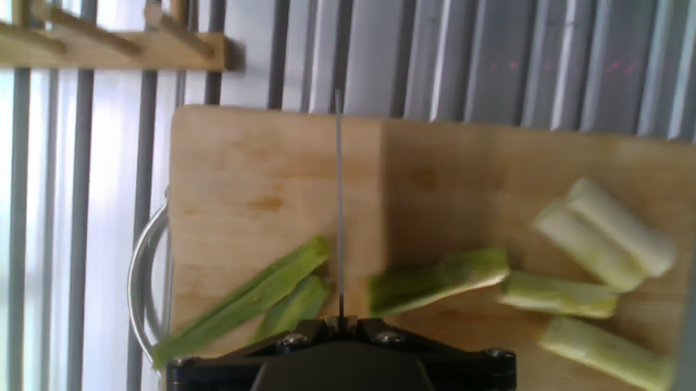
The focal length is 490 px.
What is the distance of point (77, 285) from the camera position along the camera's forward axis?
0.32m

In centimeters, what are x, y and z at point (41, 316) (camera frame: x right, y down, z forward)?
(-20.0, 8.1, 31.9)

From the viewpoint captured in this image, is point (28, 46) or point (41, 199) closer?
point (28, 46)

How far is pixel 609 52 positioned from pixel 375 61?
147 millimetres

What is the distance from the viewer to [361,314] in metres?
0.31

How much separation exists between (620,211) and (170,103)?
28.1 centimetres

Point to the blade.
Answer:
(340, 217)

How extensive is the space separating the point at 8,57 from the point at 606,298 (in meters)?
0.38

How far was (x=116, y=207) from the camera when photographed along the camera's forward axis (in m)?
0.31

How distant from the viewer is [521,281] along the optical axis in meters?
0.30

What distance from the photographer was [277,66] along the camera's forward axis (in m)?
0.31

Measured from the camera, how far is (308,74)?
1.011ft

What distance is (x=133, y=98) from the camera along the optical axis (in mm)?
307

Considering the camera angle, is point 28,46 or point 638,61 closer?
point 28,46

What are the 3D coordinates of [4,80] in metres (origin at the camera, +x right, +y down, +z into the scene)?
(-0.214, -0.068, 0.304)

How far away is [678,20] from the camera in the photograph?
0.31 m

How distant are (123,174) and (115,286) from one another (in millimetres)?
73
